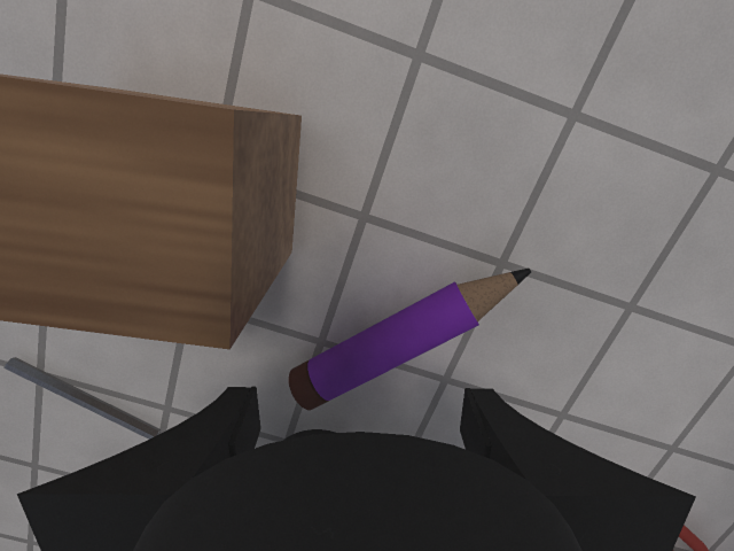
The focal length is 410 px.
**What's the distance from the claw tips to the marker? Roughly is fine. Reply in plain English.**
The gap from the gripper tips to the marker is around 0.04 m.

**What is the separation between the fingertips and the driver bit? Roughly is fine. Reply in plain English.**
The driver bit is located 0.14 m from the end effector's fingertips.

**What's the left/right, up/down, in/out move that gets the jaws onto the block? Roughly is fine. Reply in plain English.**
Expressed in the hand's own frame, the displacement to the block is 0.04 m left, 0.06 m up and 0.02 m back.

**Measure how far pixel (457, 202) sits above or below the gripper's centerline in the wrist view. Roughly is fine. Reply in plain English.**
In the wrist camera image, the vertical offset of pixel (457, 202) from the gripper's pointing line is 0.05 m up.

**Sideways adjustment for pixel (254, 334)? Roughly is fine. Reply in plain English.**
For the fingers to line up with pixel (254, 334), the hand should shift 0.05 m left.

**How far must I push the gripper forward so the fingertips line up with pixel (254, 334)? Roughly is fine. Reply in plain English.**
The approach-axis offset between the TCP and pixel (254, 334) is 0.06 m.

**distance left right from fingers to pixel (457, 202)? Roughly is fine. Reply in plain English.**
Centering the tool tip on pixel (457, 202) calls for a sideways translation of 0.04 m right.

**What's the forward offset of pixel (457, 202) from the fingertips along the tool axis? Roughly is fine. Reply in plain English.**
Along the tool axis, pixel (457, 202) sits beyond the tool tip by 0.05 m.

